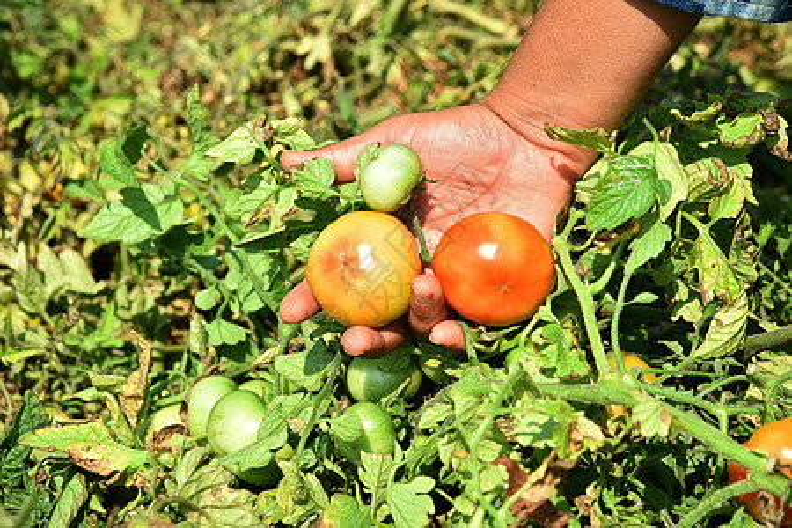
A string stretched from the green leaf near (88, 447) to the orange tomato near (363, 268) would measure 7.8 inches.
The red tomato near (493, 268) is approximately 2.7 inches in width.
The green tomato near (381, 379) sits 23.4 inches from the camera.
